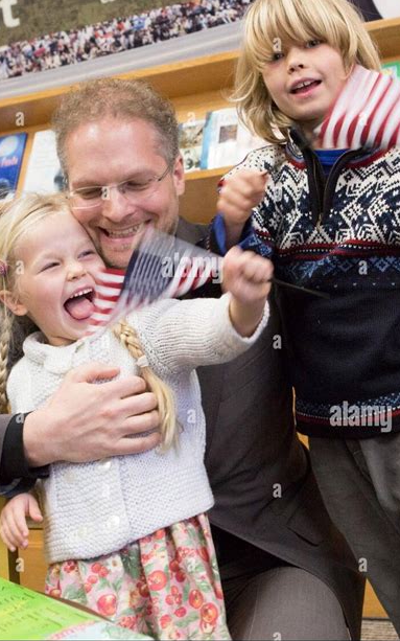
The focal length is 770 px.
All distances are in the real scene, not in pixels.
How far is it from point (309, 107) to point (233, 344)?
0.22 meters

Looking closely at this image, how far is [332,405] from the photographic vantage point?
2.24ft

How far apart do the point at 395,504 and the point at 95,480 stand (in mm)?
257

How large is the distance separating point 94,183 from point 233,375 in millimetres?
234

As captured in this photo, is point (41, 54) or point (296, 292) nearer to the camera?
point (296, 292)

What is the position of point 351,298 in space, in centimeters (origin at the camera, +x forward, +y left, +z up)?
(66, -13, 2)

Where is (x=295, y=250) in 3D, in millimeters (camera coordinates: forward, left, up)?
(674, -84, 62)

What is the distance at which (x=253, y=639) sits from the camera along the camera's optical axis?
670mm

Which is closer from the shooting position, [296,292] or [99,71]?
[296,292]

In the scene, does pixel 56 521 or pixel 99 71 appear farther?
pixel 99 71

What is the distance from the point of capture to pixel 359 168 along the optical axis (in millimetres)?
641

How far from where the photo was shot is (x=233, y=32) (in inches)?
44.9

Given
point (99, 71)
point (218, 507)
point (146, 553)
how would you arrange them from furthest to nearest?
1. point (99, 71)
2. point (218, 507)
3. point (146, 553)

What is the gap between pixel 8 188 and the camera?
1.06 m

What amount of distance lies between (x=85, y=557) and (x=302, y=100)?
16.7 inches

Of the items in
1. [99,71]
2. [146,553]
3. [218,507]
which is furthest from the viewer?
[99,71]

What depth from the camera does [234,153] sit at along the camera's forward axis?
3.12 ft

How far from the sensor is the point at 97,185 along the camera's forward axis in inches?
28.6

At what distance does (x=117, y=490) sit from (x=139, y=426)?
0.06 meters

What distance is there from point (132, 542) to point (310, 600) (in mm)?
182

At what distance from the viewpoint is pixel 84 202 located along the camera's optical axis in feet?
2.34

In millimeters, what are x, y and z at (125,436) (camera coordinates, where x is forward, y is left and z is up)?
(643, 62, -97)

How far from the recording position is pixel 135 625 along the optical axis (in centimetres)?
62
